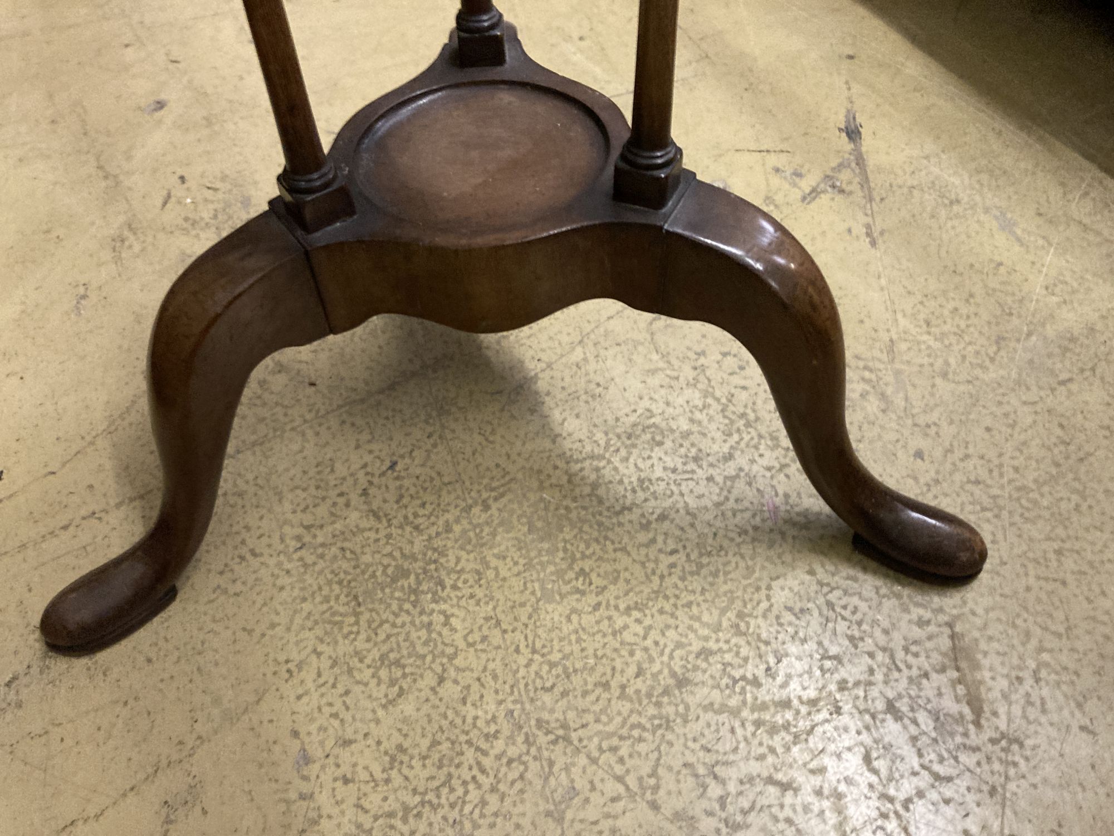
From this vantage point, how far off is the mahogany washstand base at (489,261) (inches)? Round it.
25

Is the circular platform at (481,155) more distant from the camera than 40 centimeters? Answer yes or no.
Yes

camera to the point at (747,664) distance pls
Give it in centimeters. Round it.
69

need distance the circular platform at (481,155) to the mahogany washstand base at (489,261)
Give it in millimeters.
79

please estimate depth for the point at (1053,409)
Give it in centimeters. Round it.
79

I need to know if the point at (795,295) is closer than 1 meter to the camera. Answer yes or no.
Yes

